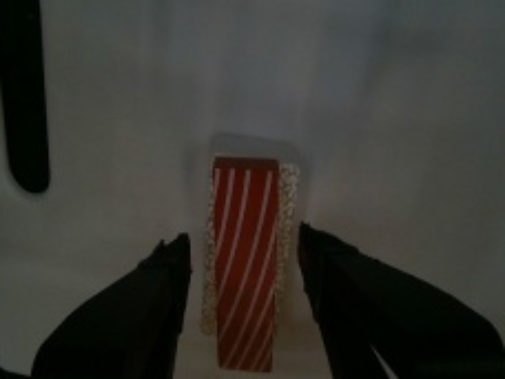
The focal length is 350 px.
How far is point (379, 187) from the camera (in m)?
0.17
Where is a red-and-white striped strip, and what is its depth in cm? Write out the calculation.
Pixel: (246, 191)
Edge pixels: (215, 264), (275, 264)
Apparent size = 275 - 215 = 60 px
Physical size ≈ 2.6 cm
Depth = focal length × physical size / apparent size = 350 × 2.6 / 60 = 15.2 cm
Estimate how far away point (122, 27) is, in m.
0.16
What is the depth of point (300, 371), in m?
0.21
